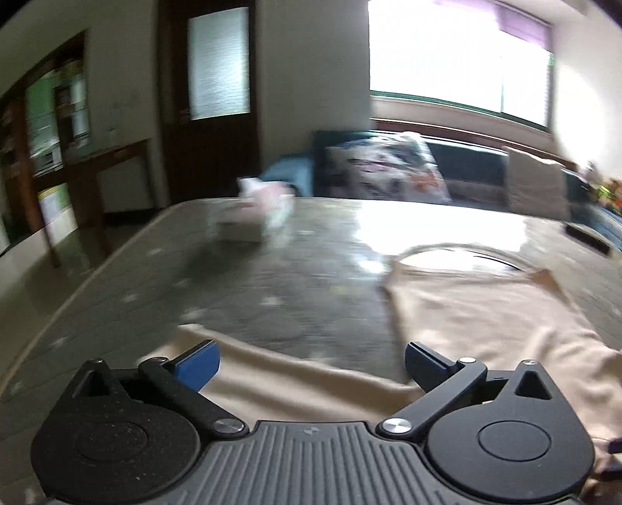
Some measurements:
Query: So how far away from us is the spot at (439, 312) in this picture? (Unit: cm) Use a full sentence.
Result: The spot at (439, 312) has a depth from the camera of 29.9 centimetres.
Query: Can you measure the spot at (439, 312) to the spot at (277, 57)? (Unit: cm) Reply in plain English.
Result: Straight-line distance, the spot at (439, 312) to the spot at (277, 57): 198.3 centimetres.
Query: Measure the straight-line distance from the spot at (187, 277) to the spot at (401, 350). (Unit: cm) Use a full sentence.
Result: As the crow flies, the spot at (187, 277) to the spot at (401, 350) is 27.8 centimetres.
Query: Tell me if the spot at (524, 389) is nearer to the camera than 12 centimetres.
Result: Yep
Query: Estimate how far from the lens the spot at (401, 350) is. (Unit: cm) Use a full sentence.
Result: In camera coordinates, the spot at (401, 350) has a depth of 25.5 centimetres.
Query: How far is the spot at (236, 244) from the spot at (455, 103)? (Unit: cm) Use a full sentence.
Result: Taking depth into account, the spot at (236, 244) and the spot at (455, 103) are 273.3 centimetres apart.
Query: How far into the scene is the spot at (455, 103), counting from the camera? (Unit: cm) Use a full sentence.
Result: Seen from the camera, the spot at (455, 103) lies at a depth of 214.2 centimetres.
